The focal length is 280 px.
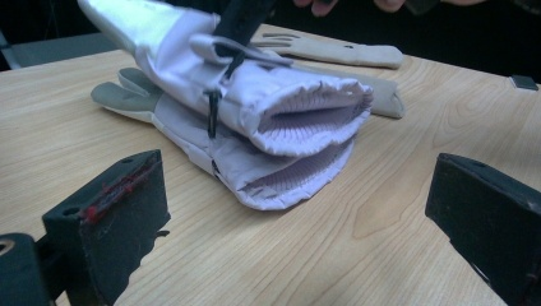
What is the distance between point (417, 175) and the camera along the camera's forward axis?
0.200m

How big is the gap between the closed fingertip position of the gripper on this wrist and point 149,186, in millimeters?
57

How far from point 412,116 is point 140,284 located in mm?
268

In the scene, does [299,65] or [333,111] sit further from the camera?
[299,65]

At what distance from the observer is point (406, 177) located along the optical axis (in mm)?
197

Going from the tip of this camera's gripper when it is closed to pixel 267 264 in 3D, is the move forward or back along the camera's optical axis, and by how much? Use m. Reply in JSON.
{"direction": "forward", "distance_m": 0.028}

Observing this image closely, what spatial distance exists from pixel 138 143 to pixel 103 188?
0.182 meters

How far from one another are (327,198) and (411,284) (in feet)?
0.219

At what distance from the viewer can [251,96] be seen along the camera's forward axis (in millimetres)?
150

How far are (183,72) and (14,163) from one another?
0.491ft

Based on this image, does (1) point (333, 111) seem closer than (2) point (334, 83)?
No

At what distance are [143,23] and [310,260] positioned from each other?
7.37 inches

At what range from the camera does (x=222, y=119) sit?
165 mm

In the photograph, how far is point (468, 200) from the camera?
7.7 centimetres

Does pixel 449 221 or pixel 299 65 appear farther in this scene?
pixel 299 65

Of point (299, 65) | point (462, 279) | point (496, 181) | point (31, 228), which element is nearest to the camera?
point (496, 181)

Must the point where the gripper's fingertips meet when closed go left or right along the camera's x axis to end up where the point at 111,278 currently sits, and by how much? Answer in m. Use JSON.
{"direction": "left", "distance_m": 0.046}

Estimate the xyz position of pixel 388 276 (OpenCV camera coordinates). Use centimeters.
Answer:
(5.9, 6.1, 13.6)

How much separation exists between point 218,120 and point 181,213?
0.202 ft

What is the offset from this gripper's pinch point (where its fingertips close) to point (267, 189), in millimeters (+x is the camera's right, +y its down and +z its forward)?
(-12, 15, 51)

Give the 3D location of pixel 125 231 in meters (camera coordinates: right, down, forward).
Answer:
(-0.034, 0.019, 0.066)

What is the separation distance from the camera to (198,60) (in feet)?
0.607

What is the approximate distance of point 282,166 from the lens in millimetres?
160

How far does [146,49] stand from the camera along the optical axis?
183 mm

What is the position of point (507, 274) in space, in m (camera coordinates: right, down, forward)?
(0.058, 0.030, 0.067)

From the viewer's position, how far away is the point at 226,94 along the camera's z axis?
161 mm

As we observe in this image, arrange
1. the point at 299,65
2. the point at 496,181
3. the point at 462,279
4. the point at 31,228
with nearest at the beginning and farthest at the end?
the point at 496,181
the point at 462,279
the point at 31,228
the point at 299,65
